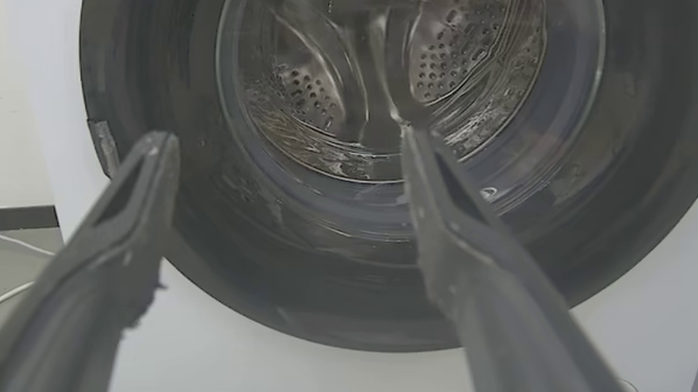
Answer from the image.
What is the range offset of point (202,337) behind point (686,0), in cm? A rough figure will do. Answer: Looks like 16cm.
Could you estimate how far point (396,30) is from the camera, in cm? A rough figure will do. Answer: Around 49cm.
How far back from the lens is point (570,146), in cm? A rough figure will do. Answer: I'd estimate 50cm.
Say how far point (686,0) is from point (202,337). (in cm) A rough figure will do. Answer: Close to 50cm.
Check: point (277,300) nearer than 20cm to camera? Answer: nope
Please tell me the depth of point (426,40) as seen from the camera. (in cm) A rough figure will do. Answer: That's 49cm.
